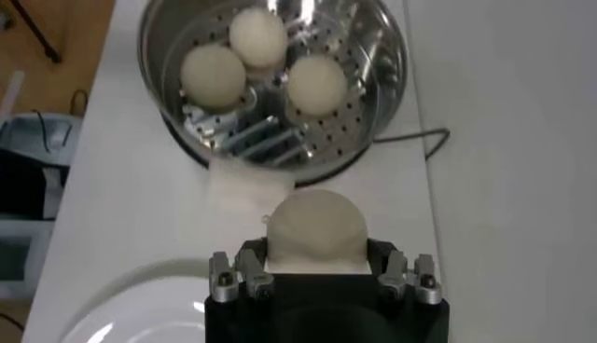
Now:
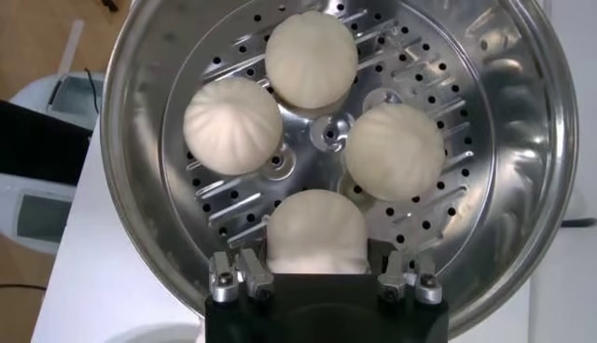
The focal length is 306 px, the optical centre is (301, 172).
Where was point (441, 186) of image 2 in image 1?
[350, 106]
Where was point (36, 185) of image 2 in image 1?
out of view
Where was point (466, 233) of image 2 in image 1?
[368, 129]
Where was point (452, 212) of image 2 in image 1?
[358, 120]
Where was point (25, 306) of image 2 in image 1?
out of view
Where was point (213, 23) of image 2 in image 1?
[191, 20]
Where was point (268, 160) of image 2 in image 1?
[238, 99]
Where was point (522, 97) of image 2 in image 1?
[380, 43]
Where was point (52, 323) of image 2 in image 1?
[55, 277]
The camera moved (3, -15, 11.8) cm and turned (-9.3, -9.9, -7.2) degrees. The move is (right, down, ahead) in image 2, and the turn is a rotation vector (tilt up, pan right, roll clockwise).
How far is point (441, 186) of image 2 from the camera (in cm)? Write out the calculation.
In image 1: (350, 106)
Lens distortion: small
Corrected for the turn = (350, 106) rotated by (9.3, 9.9, 7.2) degrees = (423, 58)
Parallax in y = 58 − 186 = -128 px
Pixels from centre = 58 − 172 = -114 px
Depth = (focal length × move down − pixels from centre × move ahead) / parallax = (306 × (-15) − (-114) × 11.8) / (-128) = (-4590 − (-1345.2)) / (-128) = -3244.8 / (-128) = 25.4 cm
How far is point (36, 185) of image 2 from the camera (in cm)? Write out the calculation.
In image 1: out of view, so can't triangulate
Estimated depth ≈ 87.5 cm
